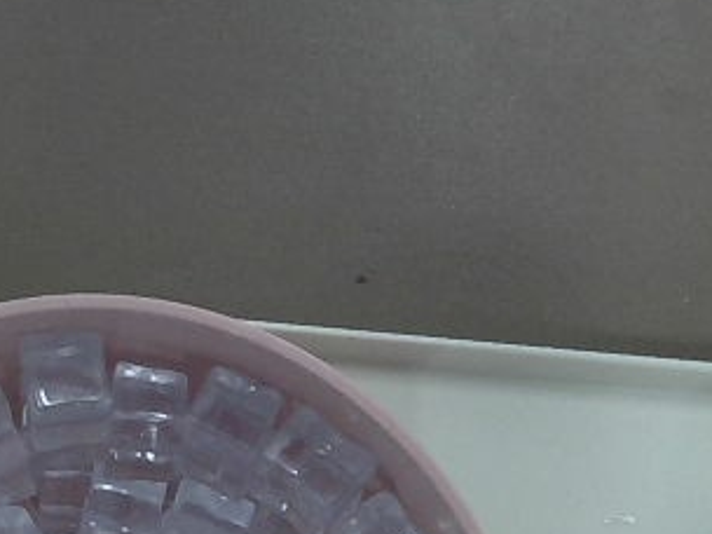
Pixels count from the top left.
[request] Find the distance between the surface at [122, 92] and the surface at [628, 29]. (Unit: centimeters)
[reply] ~16.3 cm
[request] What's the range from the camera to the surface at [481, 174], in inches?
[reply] The camera is 14.0 in from the surface at [481, 174].
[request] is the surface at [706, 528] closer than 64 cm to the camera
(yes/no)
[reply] Yes
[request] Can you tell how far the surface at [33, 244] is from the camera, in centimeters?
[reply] Somewhere near 34.3 cm.
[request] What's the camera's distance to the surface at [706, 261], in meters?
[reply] The depth is 0.355 m.
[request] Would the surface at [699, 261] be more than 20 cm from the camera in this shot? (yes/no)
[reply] Yes
